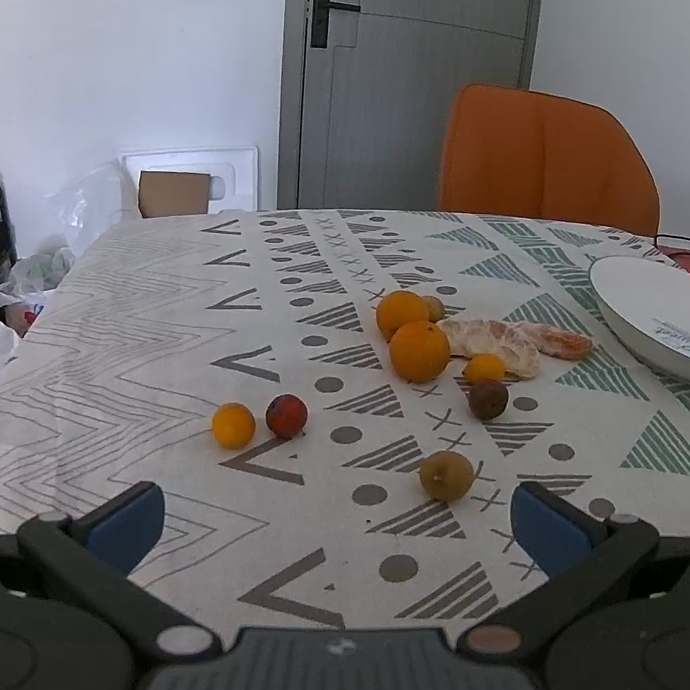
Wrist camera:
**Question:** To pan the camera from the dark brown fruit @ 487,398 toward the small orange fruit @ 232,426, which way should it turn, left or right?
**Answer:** Left

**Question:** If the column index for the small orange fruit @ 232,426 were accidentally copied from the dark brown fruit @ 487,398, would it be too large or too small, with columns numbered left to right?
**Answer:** Too large

